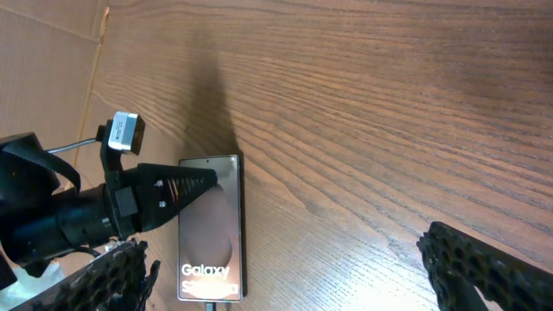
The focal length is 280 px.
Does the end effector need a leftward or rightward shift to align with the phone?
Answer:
Left
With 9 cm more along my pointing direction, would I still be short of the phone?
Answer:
Yes
